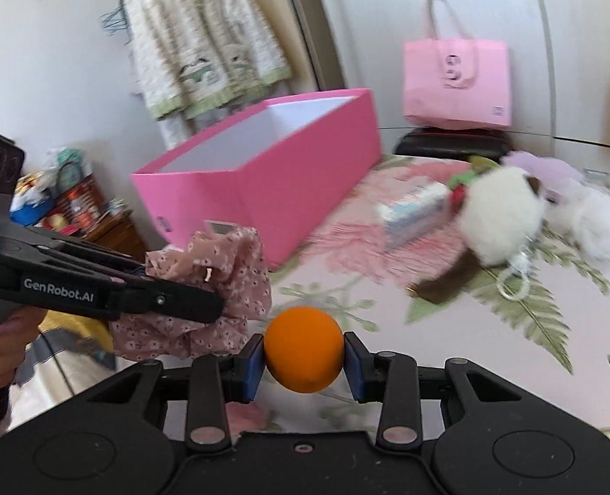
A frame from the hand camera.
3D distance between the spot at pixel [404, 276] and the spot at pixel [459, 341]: 8 centimeters
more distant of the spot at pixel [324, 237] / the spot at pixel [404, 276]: The spot at pixel [324, 237]
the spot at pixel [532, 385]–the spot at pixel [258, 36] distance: 128 centimeters
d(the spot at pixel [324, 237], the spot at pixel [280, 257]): 5 centimeters
